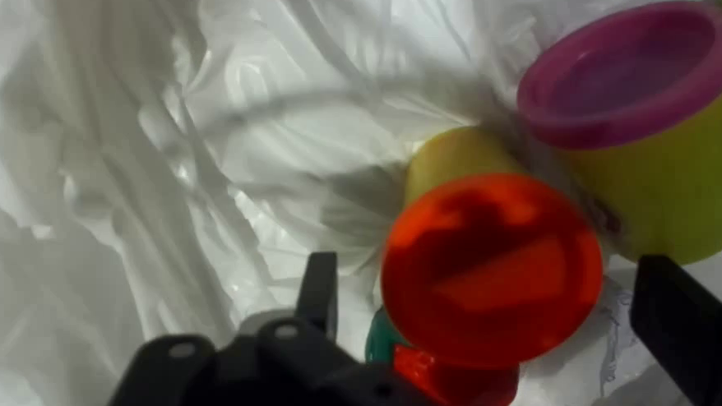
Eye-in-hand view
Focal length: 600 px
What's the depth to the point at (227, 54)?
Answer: 6.7 inches
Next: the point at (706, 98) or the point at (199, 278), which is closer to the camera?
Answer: The point at (706, 98)
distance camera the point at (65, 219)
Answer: 5.6 inches
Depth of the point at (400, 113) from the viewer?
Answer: 6.9 inches
